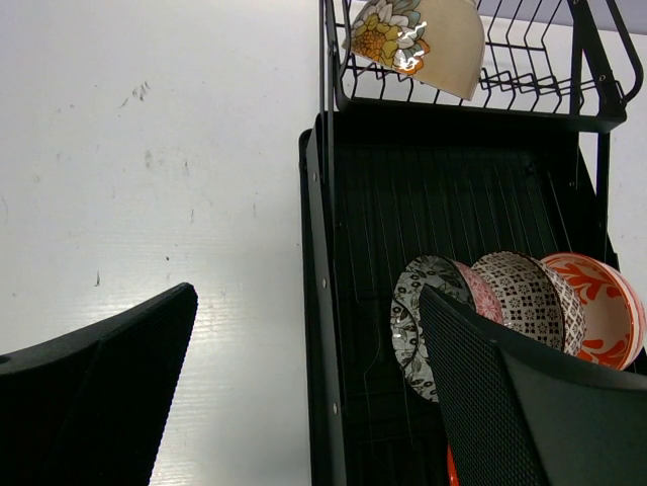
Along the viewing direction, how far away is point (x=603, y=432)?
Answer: about 5.4cm
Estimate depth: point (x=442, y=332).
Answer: about 12.2cm
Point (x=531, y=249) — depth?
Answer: about 44.2cm
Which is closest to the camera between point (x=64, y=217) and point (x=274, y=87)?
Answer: point (x=64, y=217)
